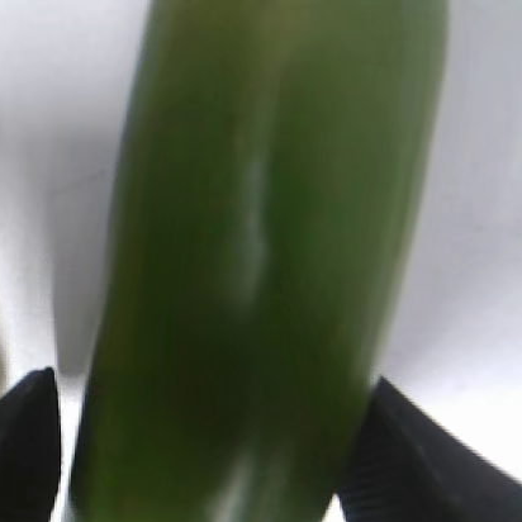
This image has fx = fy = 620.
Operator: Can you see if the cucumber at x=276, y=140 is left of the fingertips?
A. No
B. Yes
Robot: A
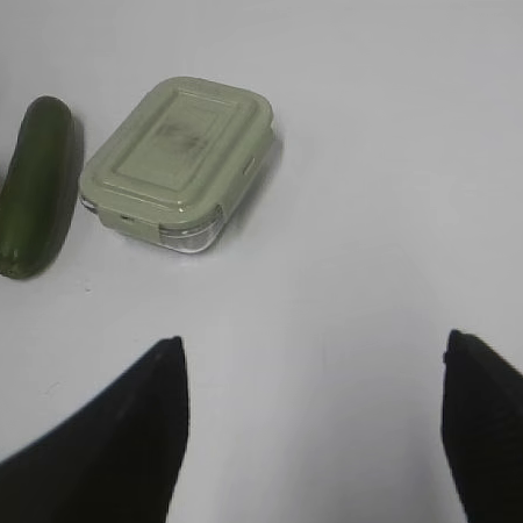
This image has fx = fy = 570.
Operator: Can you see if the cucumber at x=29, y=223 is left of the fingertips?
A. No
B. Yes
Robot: B
